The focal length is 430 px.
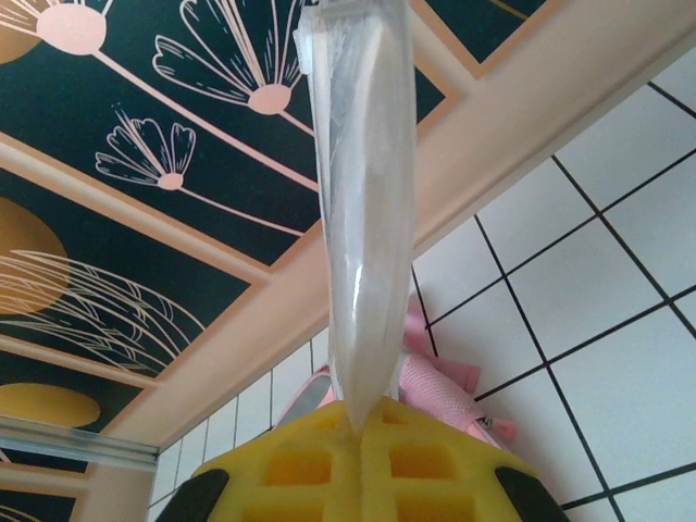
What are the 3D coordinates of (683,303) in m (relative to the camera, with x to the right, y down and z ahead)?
(0.238, 0.027, 0.301)

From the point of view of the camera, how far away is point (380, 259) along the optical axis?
3.51 inches

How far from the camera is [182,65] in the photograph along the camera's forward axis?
390mm

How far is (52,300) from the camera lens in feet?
1.939

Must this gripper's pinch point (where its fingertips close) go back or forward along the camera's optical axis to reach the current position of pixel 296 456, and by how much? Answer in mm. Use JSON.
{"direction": "back", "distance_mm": 22}

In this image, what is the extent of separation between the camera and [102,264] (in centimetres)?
55.3

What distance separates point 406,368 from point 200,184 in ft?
0.984

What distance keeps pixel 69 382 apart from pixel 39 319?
174 mm

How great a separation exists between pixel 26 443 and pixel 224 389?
0.397 meters

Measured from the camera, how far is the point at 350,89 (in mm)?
88

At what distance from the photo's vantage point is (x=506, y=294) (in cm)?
41.6

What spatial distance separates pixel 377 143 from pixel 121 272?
1.868 ft

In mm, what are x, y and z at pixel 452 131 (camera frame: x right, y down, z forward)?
(113, -144, 460)

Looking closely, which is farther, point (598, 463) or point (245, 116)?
point (245, 116)

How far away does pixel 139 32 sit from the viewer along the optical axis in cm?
36.7

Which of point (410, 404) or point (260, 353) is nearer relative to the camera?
point (410, 404)

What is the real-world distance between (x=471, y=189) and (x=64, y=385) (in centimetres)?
74.3

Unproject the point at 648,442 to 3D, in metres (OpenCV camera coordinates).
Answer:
(0.200, 0.117, 0.282)

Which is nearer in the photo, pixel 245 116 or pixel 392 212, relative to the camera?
pixel 392 212

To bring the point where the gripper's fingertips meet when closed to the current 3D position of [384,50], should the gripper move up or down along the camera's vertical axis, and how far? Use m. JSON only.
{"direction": "up", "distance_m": 0.076}

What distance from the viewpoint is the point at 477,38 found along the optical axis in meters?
0.396

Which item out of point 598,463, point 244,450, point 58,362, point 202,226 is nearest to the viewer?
point 244,450

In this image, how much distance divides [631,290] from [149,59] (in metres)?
0.452

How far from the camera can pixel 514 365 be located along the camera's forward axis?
378mm

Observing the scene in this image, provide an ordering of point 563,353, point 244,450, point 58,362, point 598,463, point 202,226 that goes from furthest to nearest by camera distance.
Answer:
point 58,362 → point 202,226 → point 563,353 → point 598,463 → point 244,450

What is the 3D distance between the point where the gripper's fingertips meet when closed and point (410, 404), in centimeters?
30.9

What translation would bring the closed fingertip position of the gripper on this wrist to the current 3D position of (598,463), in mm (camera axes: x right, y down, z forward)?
(174, 105, 205)
